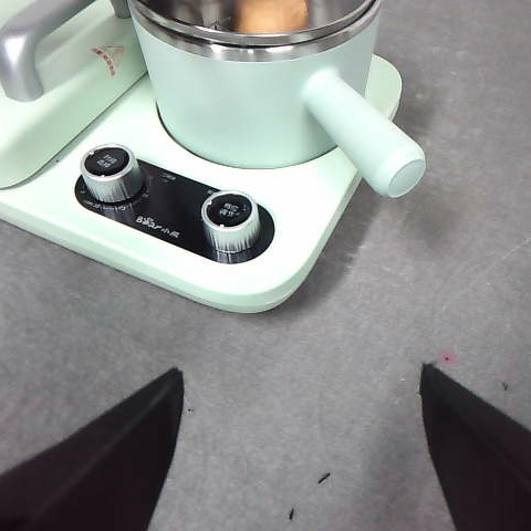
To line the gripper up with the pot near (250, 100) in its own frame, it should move 0.029 m to the left and 0.056 m up.
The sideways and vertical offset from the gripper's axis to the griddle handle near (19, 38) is 0.169 m to the left and 0.090 m up.
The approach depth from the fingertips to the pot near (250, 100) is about 0.201 m.
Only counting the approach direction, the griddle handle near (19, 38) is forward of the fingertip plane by 0.226 m.
